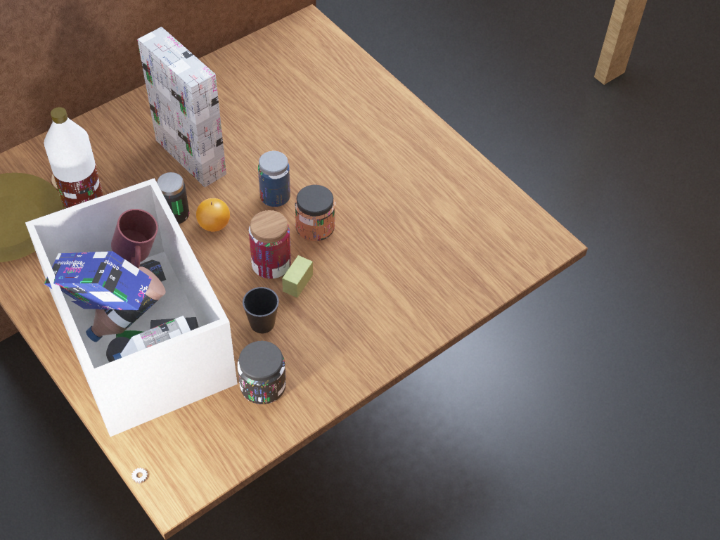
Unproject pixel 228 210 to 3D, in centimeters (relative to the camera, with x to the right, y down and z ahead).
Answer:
(-28.3, -12.8, 226.0)

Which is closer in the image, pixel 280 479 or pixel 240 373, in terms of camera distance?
pixel 240 373

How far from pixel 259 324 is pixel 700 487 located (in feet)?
4.187

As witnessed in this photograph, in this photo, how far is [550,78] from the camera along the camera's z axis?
3.522 meters

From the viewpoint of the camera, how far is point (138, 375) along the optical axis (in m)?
1.872

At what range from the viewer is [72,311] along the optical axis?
84.38 inches

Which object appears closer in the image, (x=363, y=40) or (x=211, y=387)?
(x=211, y=387)

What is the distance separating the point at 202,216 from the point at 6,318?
0.860 meters

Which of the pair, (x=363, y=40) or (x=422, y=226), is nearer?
(x=422, y=226)

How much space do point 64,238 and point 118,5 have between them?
0.591m

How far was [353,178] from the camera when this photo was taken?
2383mm

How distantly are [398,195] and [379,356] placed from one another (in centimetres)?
42.8

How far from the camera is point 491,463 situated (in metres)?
2.671

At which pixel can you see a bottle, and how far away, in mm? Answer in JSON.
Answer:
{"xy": [72, 160], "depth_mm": 2100}

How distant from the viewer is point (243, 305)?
6.804 feet

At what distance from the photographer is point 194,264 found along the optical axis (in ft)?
6.410

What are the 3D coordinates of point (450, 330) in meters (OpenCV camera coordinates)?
(0.185, 0.123, 2.146)

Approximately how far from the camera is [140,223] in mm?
2042
